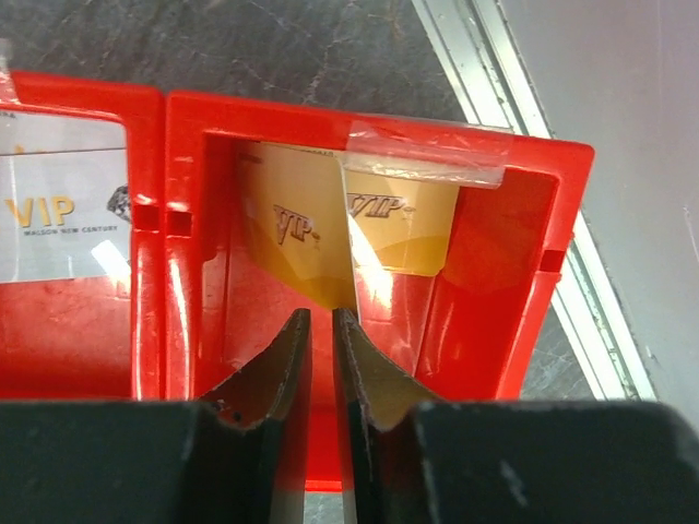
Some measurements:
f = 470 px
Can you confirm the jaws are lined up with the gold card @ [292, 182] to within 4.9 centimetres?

yes

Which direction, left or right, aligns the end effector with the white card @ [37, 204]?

The answer is left.

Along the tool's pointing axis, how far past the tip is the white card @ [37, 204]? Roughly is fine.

The white card @ [37, 204] is 6 centimetres ahead.

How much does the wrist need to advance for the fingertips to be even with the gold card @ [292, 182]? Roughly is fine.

3 centimetres in the pointing direction.

